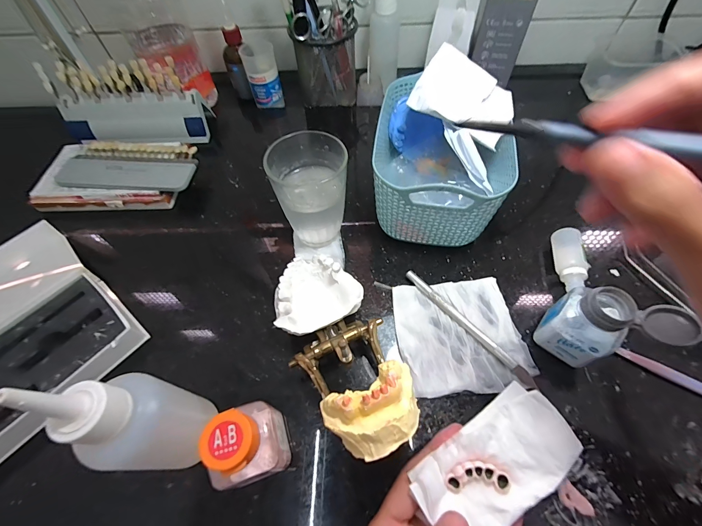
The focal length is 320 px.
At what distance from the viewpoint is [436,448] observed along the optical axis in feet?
0.663

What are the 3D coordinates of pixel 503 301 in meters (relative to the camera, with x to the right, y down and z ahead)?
(0.136, 0.034, 0.288)

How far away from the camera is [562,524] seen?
209 mm

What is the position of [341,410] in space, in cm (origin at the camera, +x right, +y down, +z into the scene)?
(-0.5, 8.2, 18.0)

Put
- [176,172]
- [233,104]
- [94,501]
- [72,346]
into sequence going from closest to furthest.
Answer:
[94,501] → [72,346] → [176,172] → [233,104]

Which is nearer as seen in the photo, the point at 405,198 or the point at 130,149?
the point at 405,198

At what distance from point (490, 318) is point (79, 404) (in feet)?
0.923

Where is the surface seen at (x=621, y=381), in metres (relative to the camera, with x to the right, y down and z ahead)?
(0.211, 0.092, 0.252)

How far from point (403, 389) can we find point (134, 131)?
1.488 ft

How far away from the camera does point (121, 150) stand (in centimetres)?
37.8

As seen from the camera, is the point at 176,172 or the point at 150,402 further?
the point at 176,172

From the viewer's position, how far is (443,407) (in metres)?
0.248

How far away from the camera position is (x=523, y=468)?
188mm

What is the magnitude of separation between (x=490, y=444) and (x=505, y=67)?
43.8 centimetres

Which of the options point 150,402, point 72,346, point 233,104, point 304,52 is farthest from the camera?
point 233,104

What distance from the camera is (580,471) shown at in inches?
8.80

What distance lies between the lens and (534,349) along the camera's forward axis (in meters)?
0.268

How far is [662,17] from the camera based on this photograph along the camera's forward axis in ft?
1.520

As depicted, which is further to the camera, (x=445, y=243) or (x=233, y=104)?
(x=233, y=104)

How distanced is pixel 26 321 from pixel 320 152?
0.288 m

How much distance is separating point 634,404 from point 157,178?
19.00 inches

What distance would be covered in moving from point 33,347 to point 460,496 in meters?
0.337

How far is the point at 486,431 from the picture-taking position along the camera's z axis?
195 mm
